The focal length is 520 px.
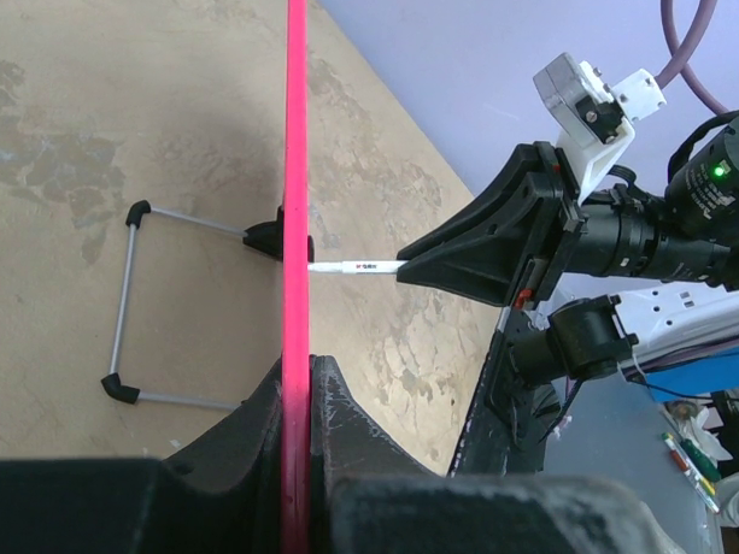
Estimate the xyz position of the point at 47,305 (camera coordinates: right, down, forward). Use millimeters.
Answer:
(-206, 18, 316)

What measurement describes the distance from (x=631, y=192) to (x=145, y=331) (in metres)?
0.34

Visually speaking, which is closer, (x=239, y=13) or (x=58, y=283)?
(x=58, y=283)

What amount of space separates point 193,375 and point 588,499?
0.37 metres

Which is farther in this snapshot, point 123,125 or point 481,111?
point 481,111

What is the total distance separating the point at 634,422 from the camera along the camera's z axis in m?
0.88

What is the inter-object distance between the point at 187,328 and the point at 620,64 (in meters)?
0.67

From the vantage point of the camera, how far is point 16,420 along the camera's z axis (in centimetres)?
27.8

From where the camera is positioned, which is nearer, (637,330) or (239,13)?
(637,330)

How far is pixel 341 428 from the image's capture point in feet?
0.30

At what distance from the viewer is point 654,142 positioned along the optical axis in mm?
757

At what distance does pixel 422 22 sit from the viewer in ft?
2.56

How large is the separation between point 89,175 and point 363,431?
37.1cm

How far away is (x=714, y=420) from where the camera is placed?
1.03 metres

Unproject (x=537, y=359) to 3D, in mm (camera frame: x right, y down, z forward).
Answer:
(202, 100, 640)

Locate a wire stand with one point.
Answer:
(124, 295)

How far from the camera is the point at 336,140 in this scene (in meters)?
0.64

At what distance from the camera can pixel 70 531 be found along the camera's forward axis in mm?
30
